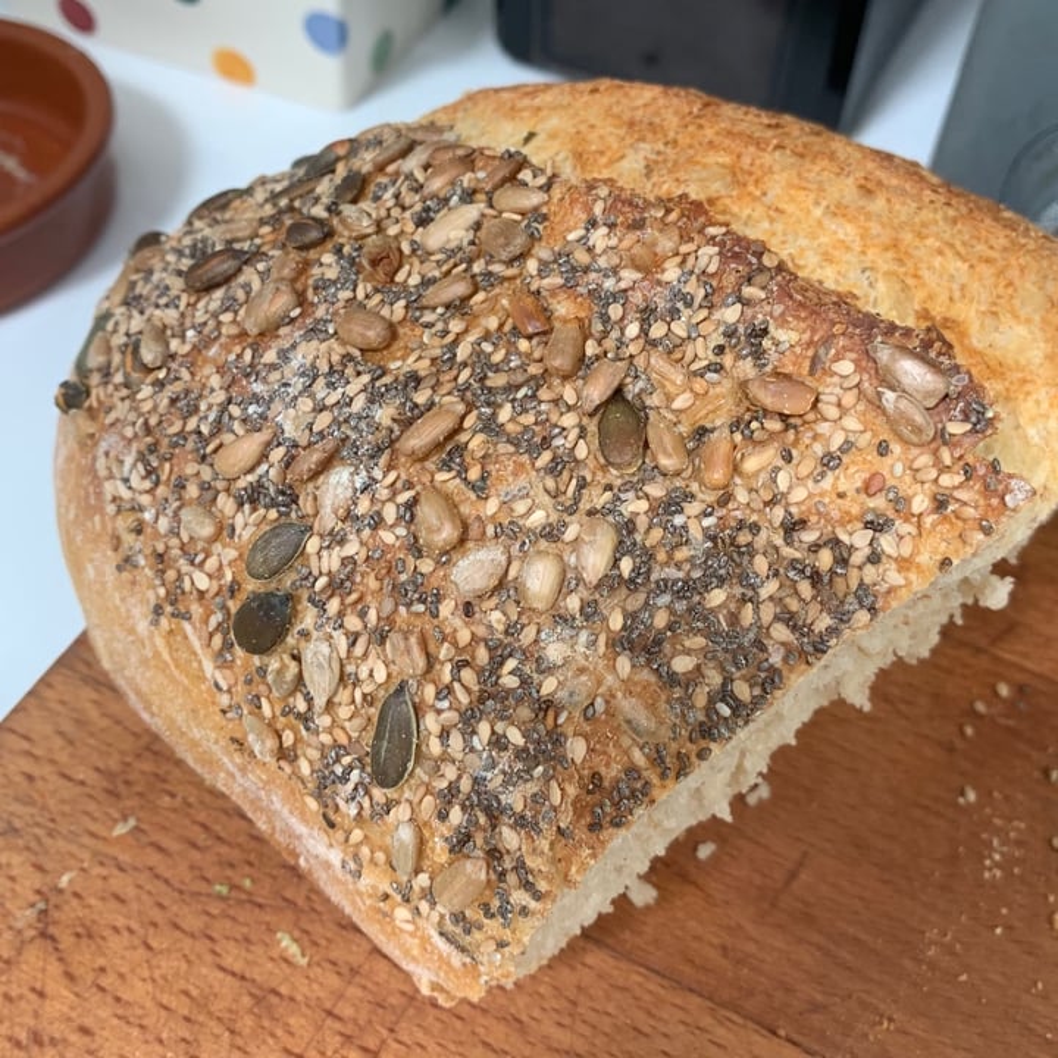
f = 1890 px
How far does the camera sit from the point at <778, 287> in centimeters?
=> Roughly 24.1 centimeters.
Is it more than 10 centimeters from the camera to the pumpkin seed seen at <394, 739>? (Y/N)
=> Y.
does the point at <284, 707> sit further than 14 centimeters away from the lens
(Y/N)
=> Y.
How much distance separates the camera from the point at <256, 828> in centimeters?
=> Around 27.2 centimeters.
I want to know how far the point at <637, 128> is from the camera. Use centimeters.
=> 26.2 centimeters.
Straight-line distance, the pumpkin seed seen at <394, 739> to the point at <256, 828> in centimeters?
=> Best guess: 4.2 centimeters.
